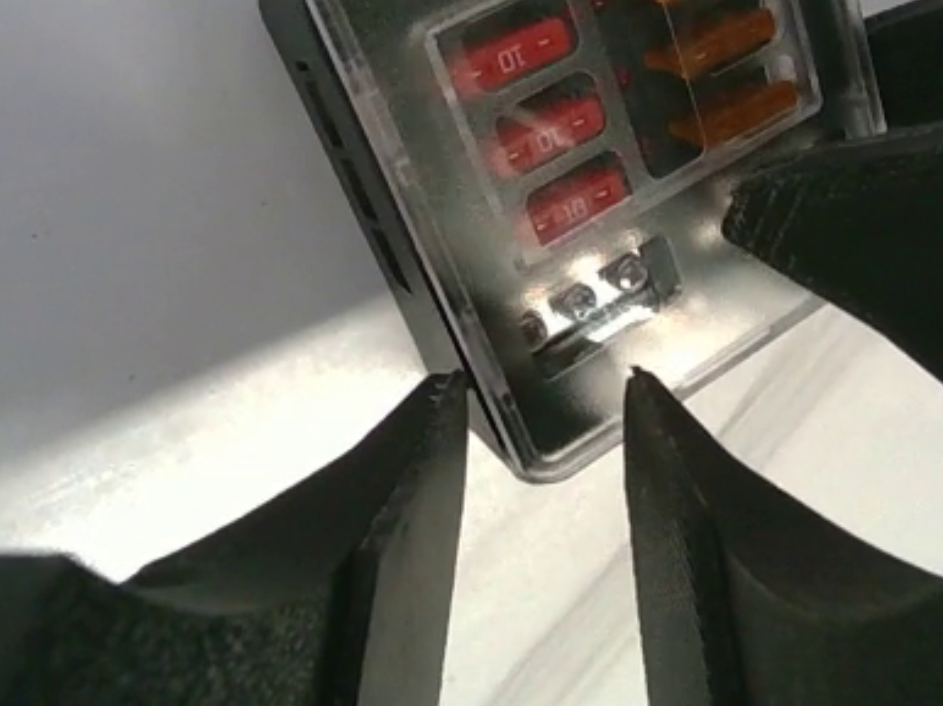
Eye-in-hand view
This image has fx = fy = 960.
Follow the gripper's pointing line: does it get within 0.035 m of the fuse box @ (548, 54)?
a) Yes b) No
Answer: b) No
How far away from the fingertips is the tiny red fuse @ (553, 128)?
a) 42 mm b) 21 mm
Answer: a) 42 mm
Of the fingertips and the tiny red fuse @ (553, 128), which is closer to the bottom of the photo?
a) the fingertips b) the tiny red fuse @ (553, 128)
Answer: a) the fingertips
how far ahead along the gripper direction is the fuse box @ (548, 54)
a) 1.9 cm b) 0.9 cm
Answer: a) 1.9 cm
